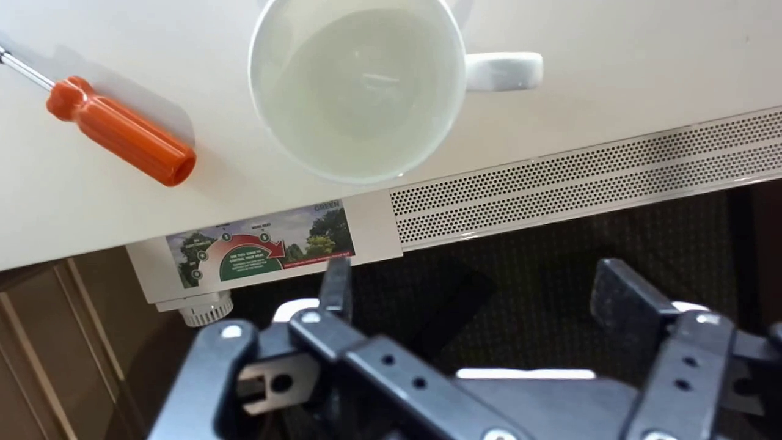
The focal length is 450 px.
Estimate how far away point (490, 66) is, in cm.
20.5
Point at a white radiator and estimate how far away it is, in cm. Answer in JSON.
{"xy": [586, 183], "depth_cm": 47.5}
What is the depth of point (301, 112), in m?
0.245
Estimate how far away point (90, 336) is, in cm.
86.5
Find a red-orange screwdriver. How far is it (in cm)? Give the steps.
Position in the image: (125, 134)
Endpoints: (82, 131), (104, 96)
Apparent size = sqrt((104 - 82)^2 + (131 - 96)^2) = 41 px
Actual size: about 2.5 cm
Distance = focal length * actual size / apparent size = 450 * 2.5 / 41 = 27.4 cm
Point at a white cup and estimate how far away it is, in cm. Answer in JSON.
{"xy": [360, 91], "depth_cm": 27.9}
